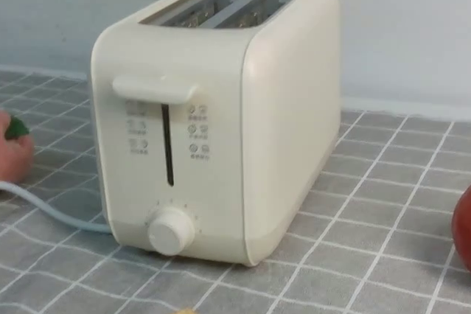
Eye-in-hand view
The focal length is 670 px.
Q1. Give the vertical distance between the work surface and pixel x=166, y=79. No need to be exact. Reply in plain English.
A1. It's 0.15 m up.

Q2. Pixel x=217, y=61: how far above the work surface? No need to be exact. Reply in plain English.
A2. Its height is 0.16 m.

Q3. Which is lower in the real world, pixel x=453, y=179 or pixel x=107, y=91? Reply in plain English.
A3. Pixel x=453, y=179 is lower.

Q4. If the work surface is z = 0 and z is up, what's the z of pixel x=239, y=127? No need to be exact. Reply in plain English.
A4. It's 0.12 m up.

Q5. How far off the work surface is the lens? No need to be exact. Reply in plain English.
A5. The camera is at 0.27 m.

